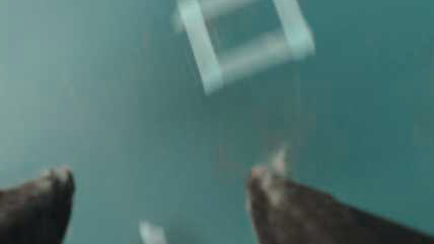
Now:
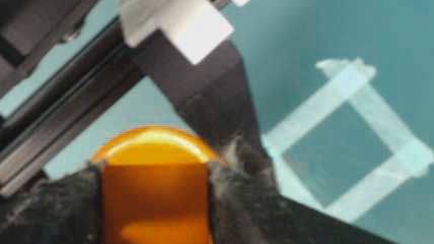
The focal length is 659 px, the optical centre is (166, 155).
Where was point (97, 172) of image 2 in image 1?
on the gripper
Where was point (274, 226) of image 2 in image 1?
on the gripper
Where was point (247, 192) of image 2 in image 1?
on the gripper
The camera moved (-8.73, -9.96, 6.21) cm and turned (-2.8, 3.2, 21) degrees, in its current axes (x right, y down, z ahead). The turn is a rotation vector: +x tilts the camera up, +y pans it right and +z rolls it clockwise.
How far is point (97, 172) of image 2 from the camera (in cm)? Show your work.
Same point in image 1: it moves with the camera, so can't triangulate
Estimated depth ≈ 15.1 cm
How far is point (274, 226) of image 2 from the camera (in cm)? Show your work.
Same point in image 1: it moves with the camera, so can't triangulate
Estimated depth ≈ 10.8 cm
